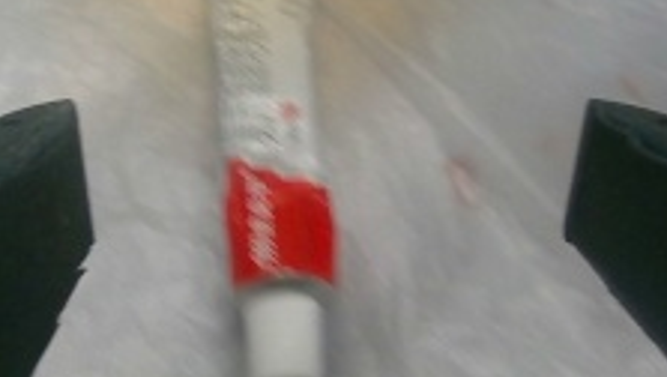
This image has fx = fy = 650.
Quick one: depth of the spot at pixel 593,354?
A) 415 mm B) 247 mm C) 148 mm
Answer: C
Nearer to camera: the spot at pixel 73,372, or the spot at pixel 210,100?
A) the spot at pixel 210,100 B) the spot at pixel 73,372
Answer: B
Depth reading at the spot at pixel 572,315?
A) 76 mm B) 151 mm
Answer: B
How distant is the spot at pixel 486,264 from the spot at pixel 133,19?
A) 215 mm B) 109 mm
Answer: B
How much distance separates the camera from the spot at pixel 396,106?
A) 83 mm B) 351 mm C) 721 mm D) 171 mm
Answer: D
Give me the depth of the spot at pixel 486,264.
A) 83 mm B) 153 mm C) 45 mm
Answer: B
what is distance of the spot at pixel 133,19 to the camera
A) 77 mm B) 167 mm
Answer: B
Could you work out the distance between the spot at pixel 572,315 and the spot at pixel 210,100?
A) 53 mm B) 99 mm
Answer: B
